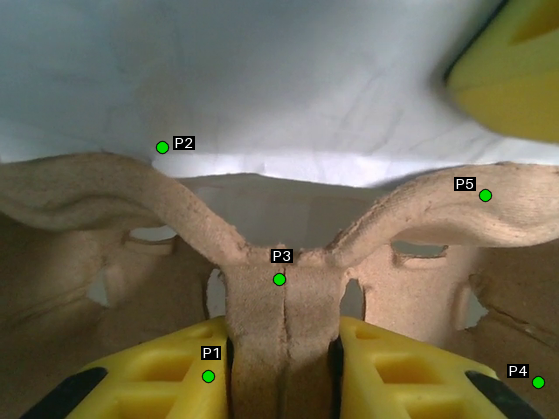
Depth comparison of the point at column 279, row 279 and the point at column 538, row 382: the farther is the point at column 538, row 382.
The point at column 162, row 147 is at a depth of 0.068 m.
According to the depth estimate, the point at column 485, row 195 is 0.073 m from the camera.
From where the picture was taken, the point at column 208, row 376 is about 0.061 m away.
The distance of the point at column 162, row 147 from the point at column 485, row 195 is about 0.069 m.
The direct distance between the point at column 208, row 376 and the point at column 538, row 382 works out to 0.110 m.
